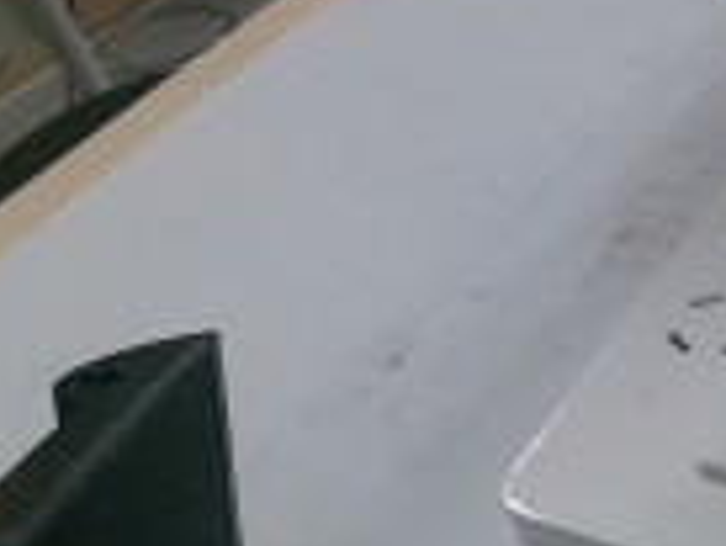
### For the surface at <368, 288> and the surface at <82, 469>, whose distance to the camera is larger?
[A] the surface at <82, 469>
[B] the surface at <368, 288>
B

### For the surface at <484, 66> and the surface at <548, 161>, whose distance to the camera is larger?
[A] the surface at <484, 66>
[B] the surface at <548, 161>
A

### For the surface at <103, 527> and the surface at <29, 310>, whose distance to the camera is larger?
[A] the surface at <29, 310>
[B] the surface at <103, 527>
A

### From this vantage point, how far off is the surface at <352, 447>?
[A] 17.6 cm
[B] 52.0 cm
[C] 30.3 cm
C

### Compute the norm of the vector from the surface at <82, 469> to the surface at <368, 288>.
[A] 27.9 cm
[B] 15.4 cm
[C] 8.5 cm
A

### Determine the distance from the surface at <103, 527> to the surface at <29, 310>.
[A] 35.9 cm
[B] 307.9 cm
[C] 73.5 cm
[D] 150.4 cm
A

### If I drew a straight line from the surface at <484, 66> to the surface at <548, 161>, how long would it be?
[A] 3.8 cm
[B] 8.4 cm
B

